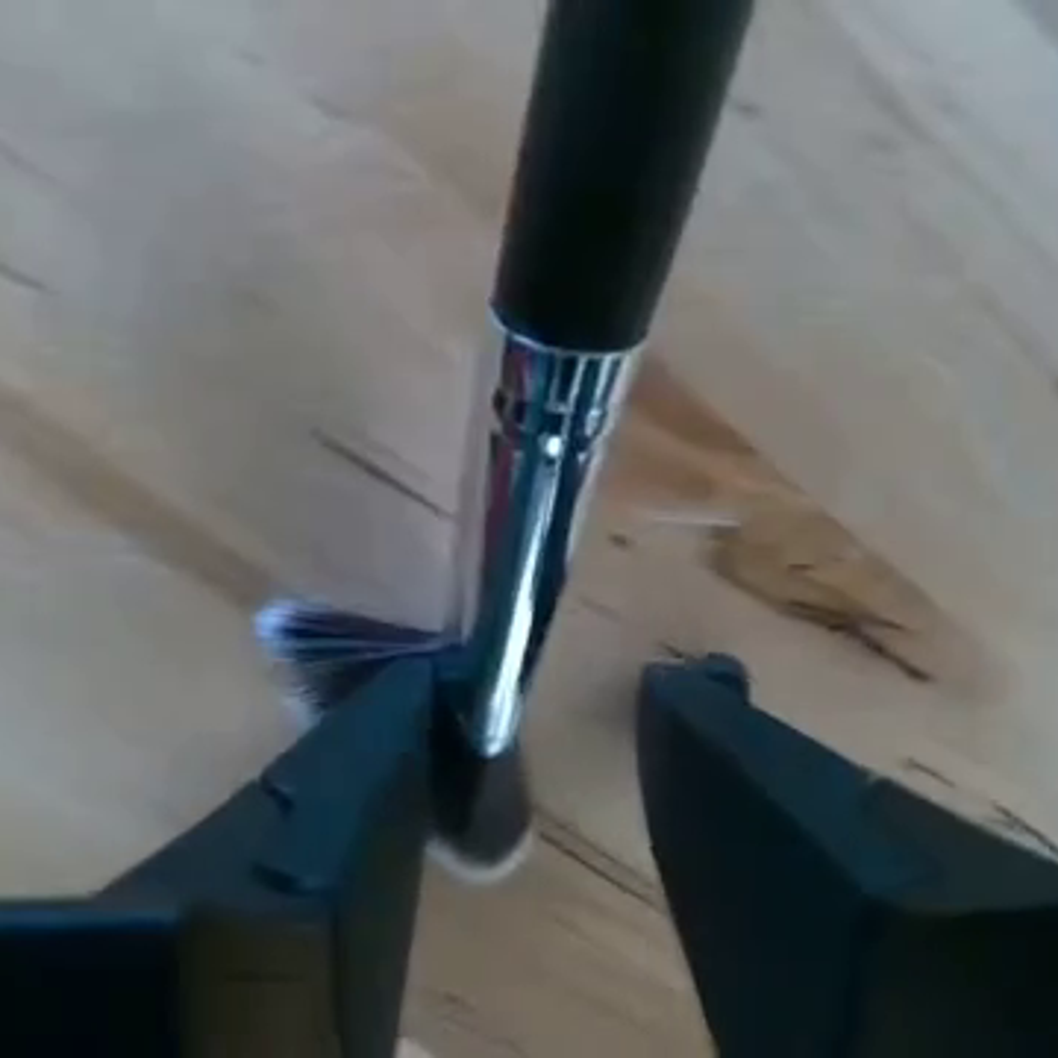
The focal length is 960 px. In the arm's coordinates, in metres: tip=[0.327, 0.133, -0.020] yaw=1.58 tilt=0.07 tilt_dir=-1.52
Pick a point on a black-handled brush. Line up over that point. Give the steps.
Black-handled brush: pixel (612, 148)
Where the gripper would land: (548, 695)
Gap right in the image ≈ 0.003 m
Gap up in the image ≈ 0.057 m
Image right, in the arm's axes = (cos(yaw), sin(yaw)) = (cos(1.58), sin(1.58)) = (-0.009, 1.000)
Image up, in the arm's axes = (-sin(yaw), cos(yaw)) = (-1.000, -0.009)
Move = gap right · image right + gap up · image up = 0.003 · (-0.009, 1.000) + 0.057 · (-1.000, -0.009) = (-0.057, 0.002) m
New position = tip + move = (0.327, 0.133) + (-0.057, 0.002) = (0.270, 0.135) m
Distance to move = √((-0.057)² + 0.002²) = 0.057 m
Lined up before moving (within 0.02 m)? 0.057 ≥ 0.02, so no
